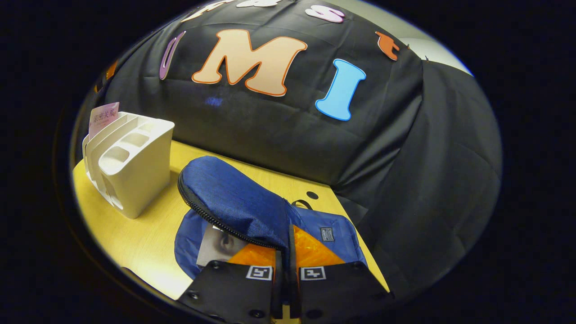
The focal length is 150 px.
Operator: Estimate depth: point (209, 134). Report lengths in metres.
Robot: 0.492 metres.
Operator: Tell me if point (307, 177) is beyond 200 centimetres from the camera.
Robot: No.
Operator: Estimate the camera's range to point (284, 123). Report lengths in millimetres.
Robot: 500 millimetres.
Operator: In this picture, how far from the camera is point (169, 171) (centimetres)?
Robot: 33.0 centimetres.
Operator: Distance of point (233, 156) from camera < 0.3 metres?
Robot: No.
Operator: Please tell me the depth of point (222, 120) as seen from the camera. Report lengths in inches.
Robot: 18.5 inches.
